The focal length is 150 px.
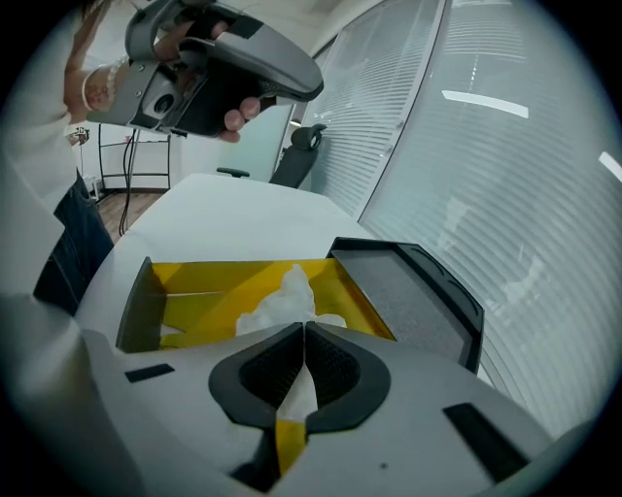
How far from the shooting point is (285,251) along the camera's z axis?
0.887 ft

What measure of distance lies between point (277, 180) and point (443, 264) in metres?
0.935

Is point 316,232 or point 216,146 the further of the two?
point 216,146

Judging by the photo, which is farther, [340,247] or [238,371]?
[340,247]

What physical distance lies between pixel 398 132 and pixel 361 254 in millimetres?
458

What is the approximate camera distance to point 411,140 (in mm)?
335

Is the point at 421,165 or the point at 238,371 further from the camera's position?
the point at 421,165

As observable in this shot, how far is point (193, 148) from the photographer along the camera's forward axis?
1.398 meters

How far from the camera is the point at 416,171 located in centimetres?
33.7

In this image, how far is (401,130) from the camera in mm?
348

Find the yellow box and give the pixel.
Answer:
[209, 283]

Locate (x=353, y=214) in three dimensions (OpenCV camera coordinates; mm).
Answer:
(166, -134, 561)

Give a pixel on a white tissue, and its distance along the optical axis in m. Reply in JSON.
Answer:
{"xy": [282, 302], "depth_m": 0.120}

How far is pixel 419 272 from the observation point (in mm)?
205

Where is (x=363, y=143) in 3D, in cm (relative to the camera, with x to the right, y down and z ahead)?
(21.7, -43.1, 51.0)

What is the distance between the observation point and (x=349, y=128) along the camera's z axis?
0.581 m

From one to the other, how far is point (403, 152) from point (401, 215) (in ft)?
0.656

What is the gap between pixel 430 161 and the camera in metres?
0.298

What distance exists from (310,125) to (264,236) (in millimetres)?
1151
